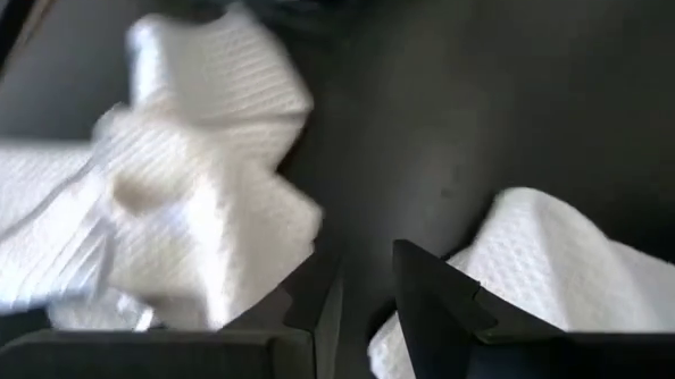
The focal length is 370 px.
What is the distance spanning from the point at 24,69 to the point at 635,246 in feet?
1.47

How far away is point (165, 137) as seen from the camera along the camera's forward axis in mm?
203

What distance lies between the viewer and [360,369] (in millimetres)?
244

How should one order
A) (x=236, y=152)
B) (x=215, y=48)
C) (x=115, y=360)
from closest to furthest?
1. (x=115, y=360)
2. (x=236, y=152)
3. (x=215, y=48)

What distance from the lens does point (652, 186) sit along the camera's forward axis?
0.834 ft

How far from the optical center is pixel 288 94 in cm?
25.0

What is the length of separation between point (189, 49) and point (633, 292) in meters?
0.31

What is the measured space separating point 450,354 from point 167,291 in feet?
0.60

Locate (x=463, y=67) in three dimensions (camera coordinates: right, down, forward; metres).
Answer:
(0.091, -0.088, 0.266)

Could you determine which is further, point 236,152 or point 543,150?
point 543,150

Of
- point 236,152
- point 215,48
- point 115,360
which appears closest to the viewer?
point 115,360

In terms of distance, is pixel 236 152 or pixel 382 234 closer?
pixel 236 152

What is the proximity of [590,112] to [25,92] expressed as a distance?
402mm

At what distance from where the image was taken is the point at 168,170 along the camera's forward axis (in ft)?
0.65

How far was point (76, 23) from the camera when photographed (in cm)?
26.6

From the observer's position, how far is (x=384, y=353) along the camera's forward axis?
0.22m

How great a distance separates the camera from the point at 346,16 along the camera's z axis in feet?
0.88

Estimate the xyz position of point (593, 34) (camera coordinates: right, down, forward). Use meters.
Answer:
(0.187, -0.113, 0.268)

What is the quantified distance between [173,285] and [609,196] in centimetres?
28.8

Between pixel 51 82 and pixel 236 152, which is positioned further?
pixel 51 82

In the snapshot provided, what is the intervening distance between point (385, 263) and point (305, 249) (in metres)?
0.06

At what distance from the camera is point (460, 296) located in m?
0.07

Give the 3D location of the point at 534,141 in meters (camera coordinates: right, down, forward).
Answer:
(0.139, -0.034, 0.259)
